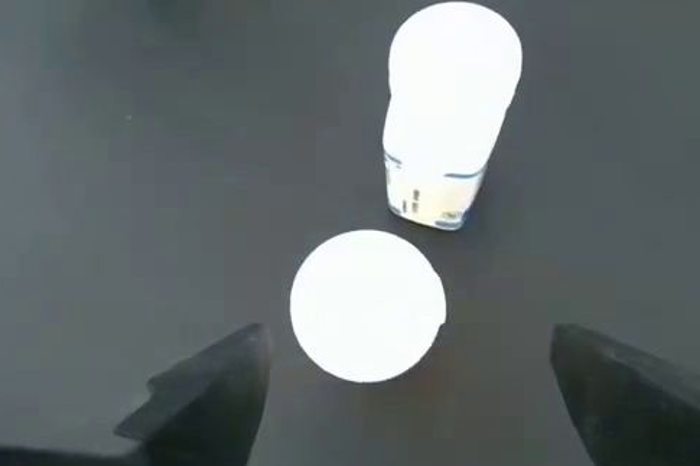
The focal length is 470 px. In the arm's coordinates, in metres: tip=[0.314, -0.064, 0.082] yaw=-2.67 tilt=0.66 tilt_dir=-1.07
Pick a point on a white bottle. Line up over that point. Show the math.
White bottle: at (456, 49)
Where the gripper would land: (404, 358)
Gap right in the image ~ 0.017 m
Gap up in the image ~ 0.086 m
Image right, in the arm's axes = (cos(yaw), sin(yaw)) = (cos(-2.67), sin(-2.67)) = (-0.891, -0.454)
Image up, in the arm's axes = (-sin(yaw), cos(yaw)) = (0.454, -0.891)
Move = gap right * image right + gap up * image up = 0.017 * (-0.891, -0.454) + 0.086 * (0.454, -0.891) = (0.024, -0.084) m
New position = tip + move = (0.314, -0.064) + (0.024, -0.084) = (0.338, -0.148) m
Distance to move = sqrt(0.024**2 + (-0.084)**2) = 0.087 m
Lined up before moving (within 0.02 m)? 0.087 >= 0.02, so no
